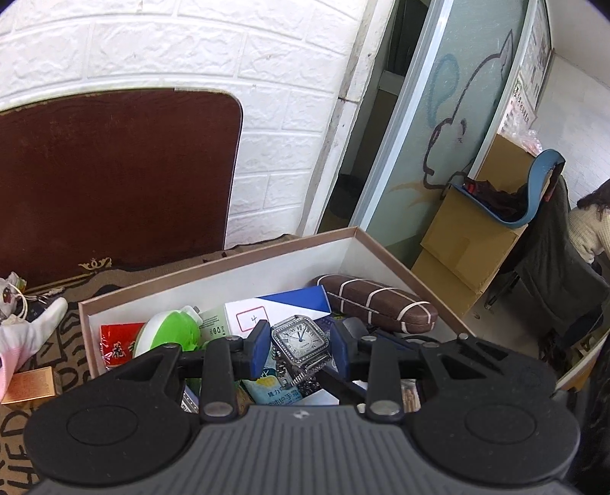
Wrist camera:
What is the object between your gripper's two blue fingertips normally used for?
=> It is normally worn on the wrist to tell the time.
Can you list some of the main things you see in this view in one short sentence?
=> I see an open box of assorted items, a watch, a brown striped pouch, a dark red-brown board, a white brick-patterned wall, a sliding door, a cardboard box and a blue chair.
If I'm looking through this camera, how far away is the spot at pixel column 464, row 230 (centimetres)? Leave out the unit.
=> 88.7
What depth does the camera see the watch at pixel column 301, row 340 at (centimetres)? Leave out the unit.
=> 14.0
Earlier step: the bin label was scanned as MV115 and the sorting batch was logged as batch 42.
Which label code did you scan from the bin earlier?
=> MV115
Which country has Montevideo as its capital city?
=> Uruguay
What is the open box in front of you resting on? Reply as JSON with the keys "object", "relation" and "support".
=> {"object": "open box", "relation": "on", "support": "brown patterned fabric"}
